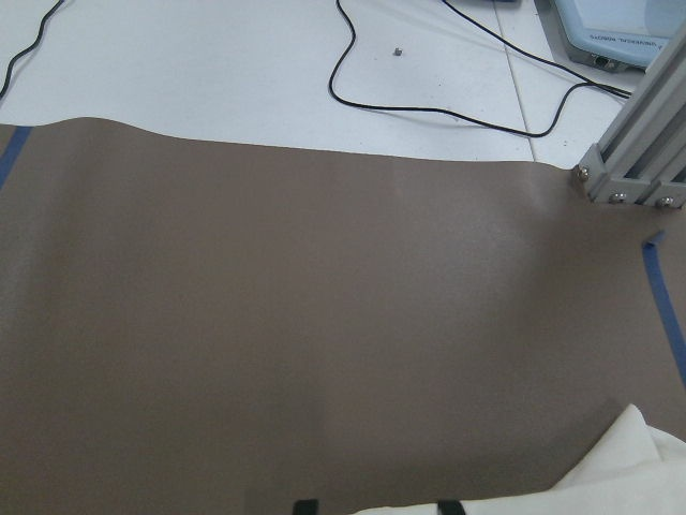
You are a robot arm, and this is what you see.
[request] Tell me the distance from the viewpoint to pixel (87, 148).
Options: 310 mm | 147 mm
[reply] 310 mm
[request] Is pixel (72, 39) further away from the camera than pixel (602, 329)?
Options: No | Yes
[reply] Yes
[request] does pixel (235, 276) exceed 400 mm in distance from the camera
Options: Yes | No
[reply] No
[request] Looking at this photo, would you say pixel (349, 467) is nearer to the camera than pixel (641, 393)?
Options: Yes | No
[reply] Yes
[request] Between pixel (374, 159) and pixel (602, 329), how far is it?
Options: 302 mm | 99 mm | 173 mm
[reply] 173 mm
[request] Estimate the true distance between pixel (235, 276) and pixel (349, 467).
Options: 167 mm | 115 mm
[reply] 115 mm
